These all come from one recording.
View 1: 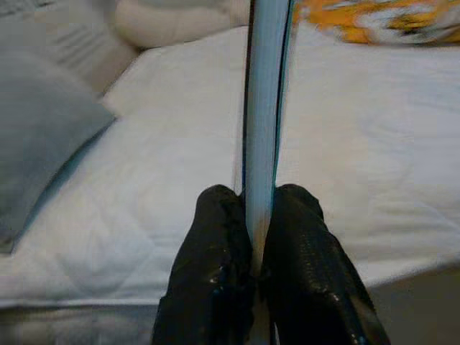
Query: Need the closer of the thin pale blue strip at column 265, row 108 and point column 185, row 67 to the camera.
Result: Pretty sure it's the thin pale blue strip at column 265, row 108.
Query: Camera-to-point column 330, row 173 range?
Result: Roughly 40.9 cm.
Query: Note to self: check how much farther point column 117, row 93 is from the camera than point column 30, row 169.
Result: Approximately 43.0 cm.
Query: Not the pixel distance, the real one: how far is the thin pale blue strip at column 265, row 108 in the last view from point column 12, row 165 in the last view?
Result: They're about 50.9 cm apart.
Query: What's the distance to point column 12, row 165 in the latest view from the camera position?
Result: 44.7 cm from the camera.
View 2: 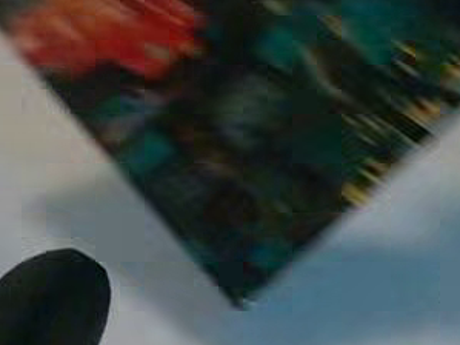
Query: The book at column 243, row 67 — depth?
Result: Approximately 25.7 cm.
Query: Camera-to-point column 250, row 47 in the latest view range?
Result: Its depth is about 25.5 cm.
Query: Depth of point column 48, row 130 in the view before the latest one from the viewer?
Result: Roughly 52.2 cm.
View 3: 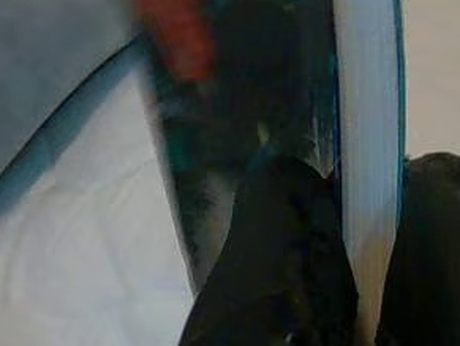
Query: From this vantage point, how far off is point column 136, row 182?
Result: Somewhere near 42.5 cm.
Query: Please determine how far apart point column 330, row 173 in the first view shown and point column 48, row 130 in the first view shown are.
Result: 48.6 cm or so.
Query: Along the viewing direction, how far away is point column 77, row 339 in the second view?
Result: Roughly 8.6 cm from the viewpoint.
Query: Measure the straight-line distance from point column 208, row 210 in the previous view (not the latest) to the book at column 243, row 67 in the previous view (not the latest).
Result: Best guess: 6.1 cm.
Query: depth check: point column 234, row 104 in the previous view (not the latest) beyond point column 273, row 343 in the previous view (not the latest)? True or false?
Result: false
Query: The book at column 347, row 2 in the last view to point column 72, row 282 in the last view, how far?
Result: I'd say 33.9 cm.
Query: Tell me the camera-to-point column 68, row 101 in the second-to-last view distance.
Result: 29.4 cm.
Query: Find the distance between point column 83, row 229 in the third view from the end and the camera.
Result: Estimated at 43.3 cm.
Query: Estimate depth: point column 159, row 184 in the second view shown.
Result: Around 27.9 cm.
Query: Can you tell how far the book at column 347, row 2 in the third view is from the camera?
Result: 6.8 cm from the camera.
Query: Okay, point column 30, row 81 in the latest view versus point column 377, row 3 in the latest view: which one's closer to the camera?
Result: Point column 377, row 3 in the latest view, I think.
